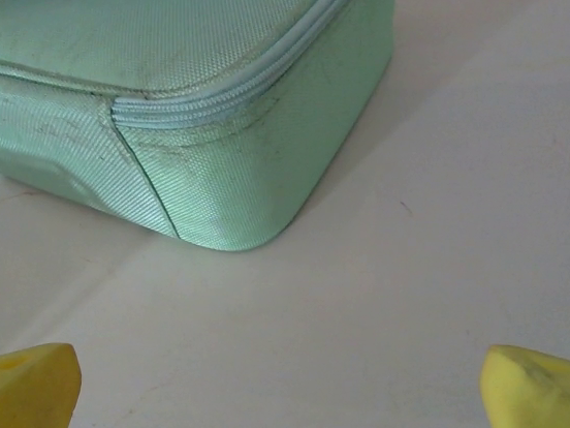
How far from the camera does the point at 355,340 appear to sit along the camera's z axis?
0.543ft

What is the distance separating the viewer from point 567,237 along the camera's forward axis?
0.185 m

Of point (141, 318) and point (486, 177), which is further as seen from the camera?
point (486, 177)

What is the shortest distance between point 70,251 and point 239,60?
140 mm

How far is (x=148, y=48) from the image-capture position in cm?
16.5

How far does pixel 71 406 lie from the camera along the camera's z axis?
0.091 m

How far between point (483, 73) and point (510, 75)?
0.016 metres

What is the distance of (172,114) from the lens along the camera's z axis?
0.149 m

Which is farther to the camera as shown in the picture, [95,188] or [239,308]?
[95,188]

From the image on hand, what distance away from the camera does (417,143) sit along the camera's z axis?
0.234 m

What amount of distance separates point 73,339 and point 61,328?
10 millimetres

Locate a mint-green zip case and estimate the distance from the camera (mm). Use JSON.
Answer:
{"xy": [162, 97], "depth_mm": 148}

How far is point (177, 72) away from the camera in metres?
0.151

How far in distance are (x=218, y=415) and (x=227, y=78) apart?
12.7 cm

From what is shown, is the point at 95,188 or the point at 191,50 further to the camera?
the point at 95,188

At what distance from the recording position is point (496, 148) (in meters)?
0.225

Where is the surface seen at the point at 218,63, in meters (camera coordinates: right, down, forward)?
(-0.025, -0.056, 0.151)

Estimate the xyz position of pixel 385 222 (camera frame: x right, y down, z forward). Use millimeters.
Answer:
(49, 4, 201)
